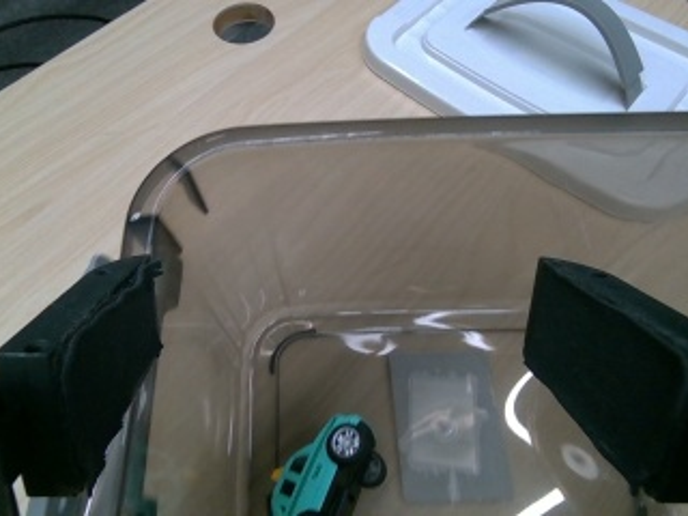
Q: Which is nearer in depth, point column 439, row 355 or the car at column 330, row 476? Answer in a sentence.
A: Out of point column 439, row 355 and the car at column 330, row 476, closest to the camera is the car at column 330, row 476.
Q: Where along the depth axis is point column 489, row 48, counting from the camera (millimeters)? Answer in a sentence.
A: The image puts point column 489, row 48 at a depth of 351 millimetres.
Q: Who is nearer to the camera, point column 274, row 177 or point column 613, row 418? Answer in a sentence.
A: Comparing how far point column 274, row 177 and point column 613, row 418 are from the camera, the nearer is point column 613, row 418.
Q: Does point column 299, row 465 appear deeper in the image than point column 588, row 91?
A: no
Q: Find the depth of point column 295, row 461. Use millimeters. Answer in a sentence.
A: The estimated depth of point column 295, row 461 from the camera is 200 millimetres.
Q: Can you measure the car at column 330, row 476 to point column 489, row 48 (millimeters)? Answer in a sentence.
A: The distance of the car at column 330, row 476 from point column 489, row 48 is about 312 millimetres.
